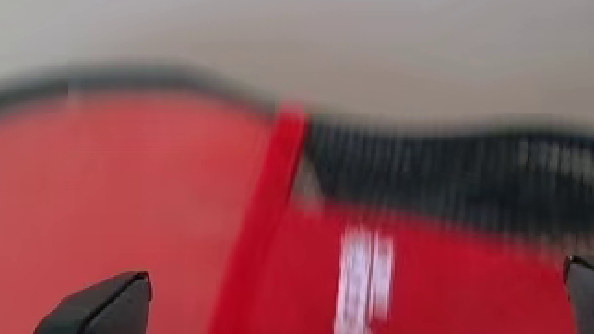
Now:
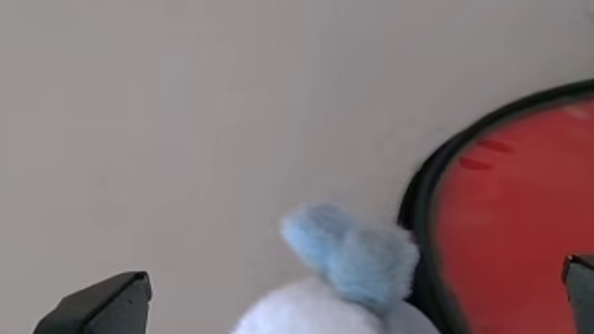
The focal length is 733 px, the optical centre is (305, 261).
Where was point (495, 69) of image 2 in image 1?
[506, 81]
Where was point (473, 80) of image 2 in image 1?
[482, 95]
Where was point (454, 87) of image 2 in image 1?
[463, 105]
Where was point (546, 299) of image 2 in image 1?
out of view
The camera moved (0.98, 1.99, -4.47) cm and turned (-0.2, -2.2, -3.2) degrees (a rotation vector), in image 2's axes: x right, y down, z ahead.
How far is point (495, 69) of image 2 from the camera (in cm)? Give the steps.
Match in image 1: (506, 81)
Lens distortion: small
Corrected for the turn = (506, 81) rotated by (0.2, 2.2, 3.2) degrees = (547, 89)
Shift in x = 547 - 495 = 52 px
Pixels from centre = 547 - 305 = 242 px
Depth = (focal length × move right - pixels from centre × move ahead) / shift = (733 × 0.98 - 242 × (-4.47)) / 52 = (718.34 - (-1081.74)) / 52 = 1800.08 / 52 = 34.6 cm
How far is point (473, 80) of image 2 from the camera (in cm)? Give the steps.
Match in image 1: (482, 95)
Lens distortion: small
Corrected for the turn = (482, 95) rotated by (0.2, 2.2, 3.2) degrees = (521, 102)
Shift in x = 521 - 473 = 48 px
Pixels from centre = 521 - 305 = 216 px
Depth = (focal length × move right - pixels from centre × move ahead) / shift = (733 × 0.98 - 216 × (-4.47)) / 48 = (718.34 - (-965.52)) / 48 = 1683.86 / 48 = 35.1 cm
